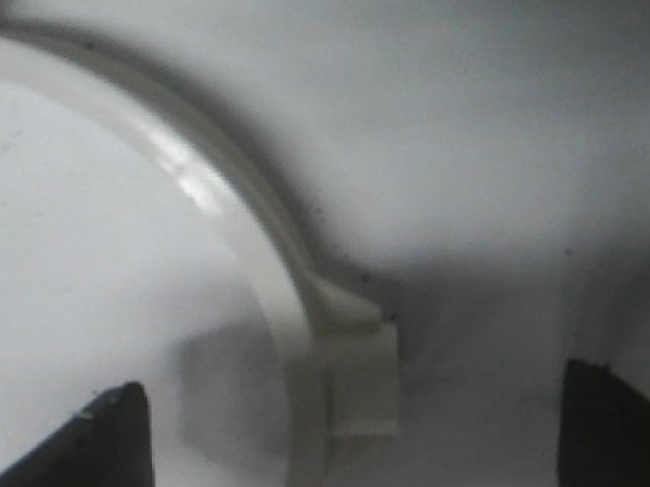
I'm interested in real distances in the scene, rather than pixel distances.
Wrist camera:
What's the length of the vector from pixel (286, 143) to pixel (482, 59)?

3.7 centimeters

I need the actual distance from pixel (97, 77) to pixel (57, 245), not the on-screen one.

3.7 centimeters

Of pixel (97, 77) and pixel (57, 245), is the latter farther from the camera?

Yes

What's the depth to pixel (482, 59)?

12.7 centimeters

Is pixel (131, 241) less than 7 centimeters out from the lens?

No

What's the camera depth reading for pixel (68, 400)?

14.5 centimeters

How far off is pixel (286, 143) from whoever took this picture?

13.2 centimeters

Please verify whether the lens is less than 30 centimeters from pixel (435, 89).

Yes

